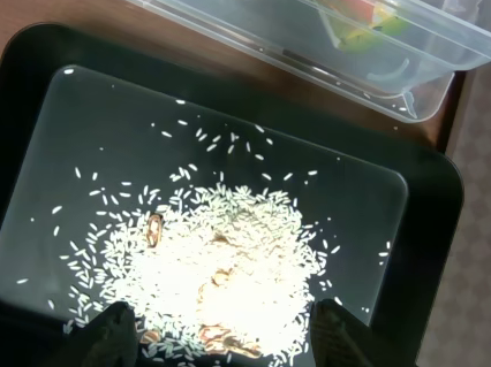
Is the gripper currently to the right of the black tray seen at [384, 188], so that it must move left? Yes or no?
no
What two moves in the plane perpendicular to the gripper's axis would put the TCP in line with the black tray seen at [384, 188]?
11.2 centimeters to the right / 3.8 centimeters down
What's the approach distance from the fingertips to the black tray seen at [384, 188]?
15.6 centimeters
